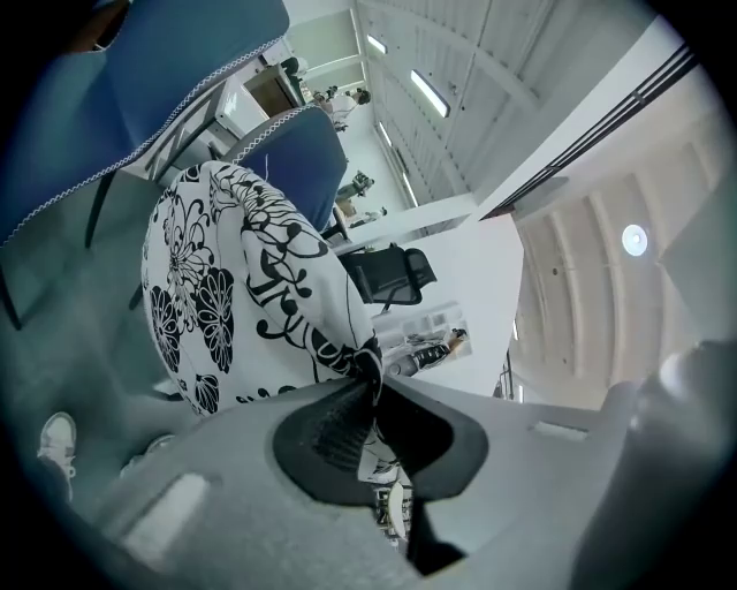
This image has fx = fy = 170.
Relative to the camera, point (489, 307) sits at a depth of two hundred eighty-four centimetres.
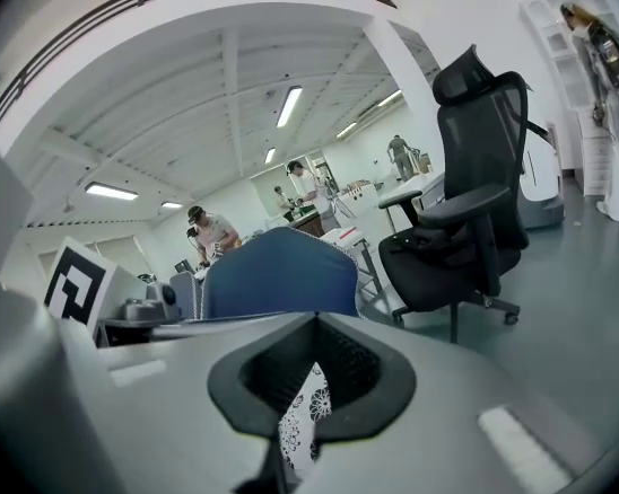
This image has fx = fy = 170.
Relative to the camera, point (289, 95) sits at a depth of one hundred eighty-seven centimetres.
